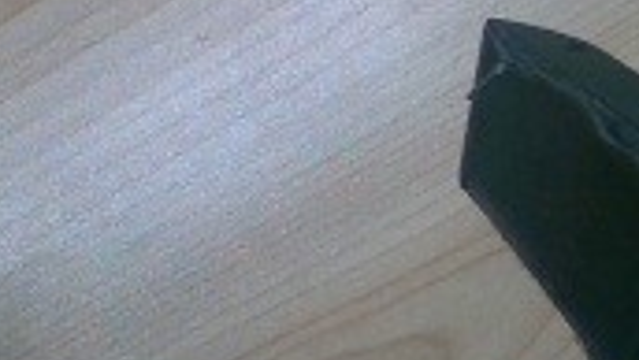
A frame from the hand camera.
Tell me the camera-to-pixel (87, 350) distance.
5.5 in.
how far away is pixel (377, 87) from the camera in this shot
6.8 in.
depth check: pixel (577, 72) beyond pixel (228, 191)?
No.
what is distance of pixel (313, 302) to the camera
6.1 in.
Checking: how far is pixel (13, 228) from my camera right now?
5.6 in.
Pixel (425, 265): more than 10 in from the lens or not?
No.
